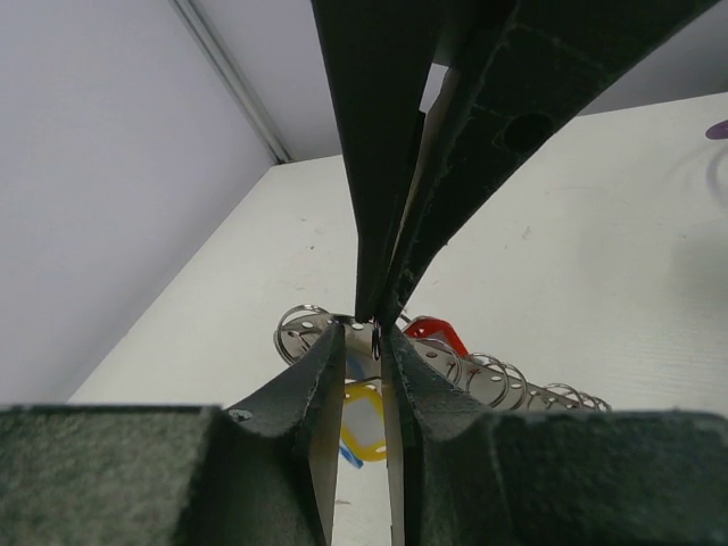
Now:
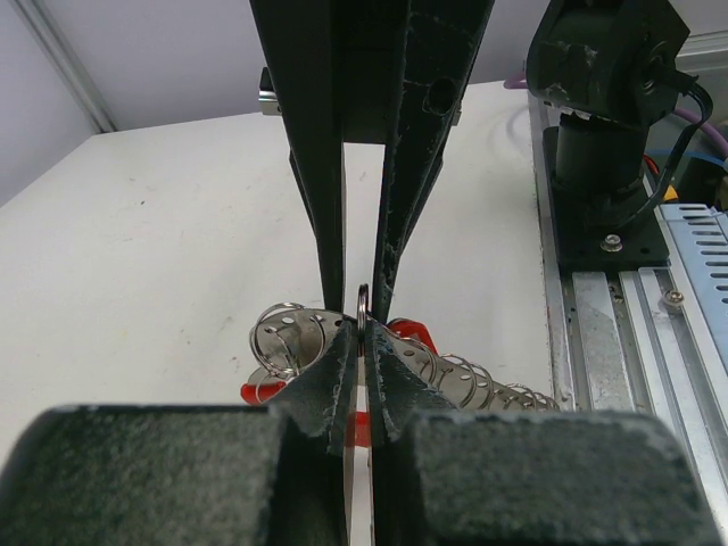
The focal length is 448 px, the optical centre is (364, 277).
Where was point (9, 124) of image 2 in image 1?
[210, 168]
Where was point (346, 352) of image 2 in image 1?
on the gripper
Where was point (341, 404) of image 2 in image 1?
on the gripper
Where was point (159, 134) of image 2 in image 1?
[326, 168]
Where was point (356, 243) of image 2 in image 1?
[516, 322]
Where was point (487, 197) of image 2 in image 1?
[678, 275]
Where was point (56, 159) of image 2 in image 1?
[243, 192]
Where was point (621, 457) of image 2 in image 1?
on the gripper
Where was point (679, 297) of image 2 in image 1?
out of view
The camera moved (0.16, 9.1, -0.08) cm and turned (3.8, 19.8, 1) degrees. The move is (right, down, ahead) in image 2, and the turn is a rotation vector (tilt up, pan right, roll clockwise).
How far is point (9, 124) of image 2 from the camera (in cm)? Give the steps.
Same point in image 1: (210, 168)
Lens distortion: small
Corrected for the turn = (210, 168) rotated by (-3.8, -19.8, -1) degrees = (6, 185)
Shift in y = 185 − 124 = 61 px
Pixels from centre = 185 − 277 = -92 px
Depth = (focal length × move down − pixels from centre × move ahead) ÷ shift = (448 × 9.1 − (-92) × (-0.08)) ÷ 61 = (4076.8 − 7.36) ÷ 61 = 4069.44 ÷ 61 = 66.7 cm
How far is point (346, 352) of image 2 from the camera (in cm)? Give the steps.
Same point in image 1: it moves with the camera, so can't triangulate
Estimated depth ≈ 11.3 cm
